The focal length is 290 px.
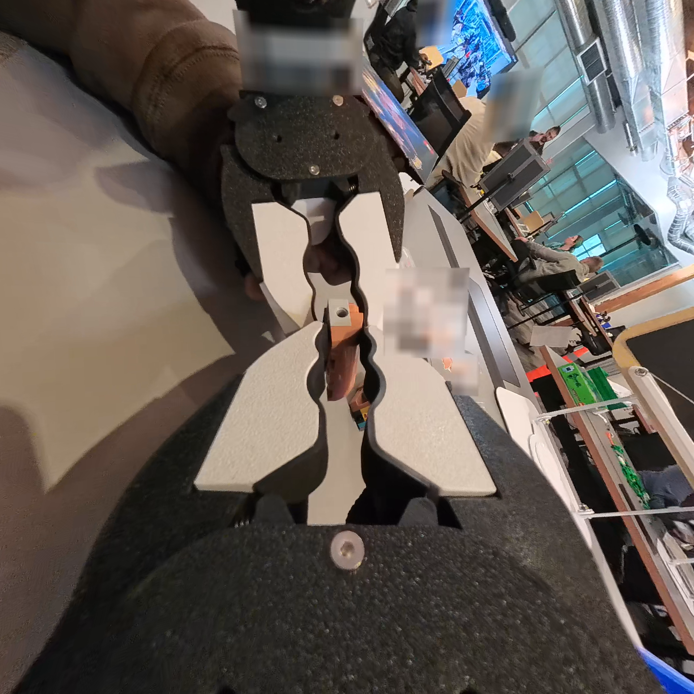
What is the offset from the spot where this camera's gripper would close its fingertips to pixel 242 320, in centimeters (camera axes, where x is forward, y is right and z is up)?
(5.8, -7.2, 1.0)

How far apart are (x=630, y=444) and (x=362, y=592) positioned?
267.5 centimetres

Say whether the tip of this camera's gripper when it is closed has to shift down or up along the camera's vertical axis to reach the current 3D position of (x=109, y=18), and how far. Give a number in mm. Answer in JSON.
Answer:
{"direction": "up", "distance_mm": 191}

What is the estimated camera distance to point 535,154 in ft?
5.371

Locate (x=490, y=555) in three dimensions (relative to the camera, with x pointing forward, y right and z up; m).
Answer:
(0.050, 0.025, -0.036)

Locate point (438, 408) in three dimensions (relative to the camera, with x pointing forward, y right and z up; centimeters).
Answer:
(8.4, 2.7, -1.8)

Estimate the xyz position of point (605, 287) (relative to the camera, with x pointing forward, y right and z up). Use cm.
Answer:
(316.5, 280.8, 64.2)

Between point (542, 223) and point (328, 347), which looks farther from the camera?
point (542, 223)

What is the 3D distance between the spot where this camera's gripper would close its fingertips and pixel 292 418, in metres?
0.072

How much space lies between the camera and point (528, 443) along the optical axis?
17.23 inches

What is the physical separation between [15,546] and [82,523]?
0.68 inches

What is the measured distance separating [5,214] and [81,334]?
0.068 meters

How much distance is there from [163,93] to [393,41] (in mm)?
4350

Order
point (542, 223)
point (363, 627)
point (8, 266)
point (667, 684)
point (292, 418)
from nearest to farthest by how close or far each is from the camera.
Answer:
point (363, 627)
point (292, 418)
point (8, 266)
point (667, 684)
point (542, 223)

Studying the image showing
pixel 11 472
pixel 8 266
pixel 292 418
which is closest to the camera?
pixel 292 418

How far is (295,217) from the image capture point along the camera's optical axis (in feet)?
0.498

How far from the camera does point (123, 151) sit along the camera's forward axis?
0.653ft

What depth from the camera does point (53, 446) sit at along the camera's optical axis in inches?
4.59

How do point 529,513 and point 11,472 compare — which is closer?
point 529,513

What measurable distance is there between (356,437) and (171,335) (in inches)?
5.66

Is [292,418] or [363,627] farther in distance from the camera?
[292,418]

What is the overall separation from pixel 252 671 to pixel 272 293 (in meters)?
0.132

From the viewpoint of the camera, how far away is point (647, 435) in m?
1.859

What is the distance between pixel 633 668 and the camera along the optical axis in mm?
42

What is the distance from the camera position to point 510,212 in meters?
4.531

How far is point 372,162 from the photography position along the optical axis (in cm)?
16.0

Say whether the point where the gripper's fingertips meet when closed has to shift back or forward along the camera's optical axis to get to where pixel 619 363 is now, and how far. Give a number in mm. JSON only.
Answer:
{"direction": "forward", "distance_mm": 292}
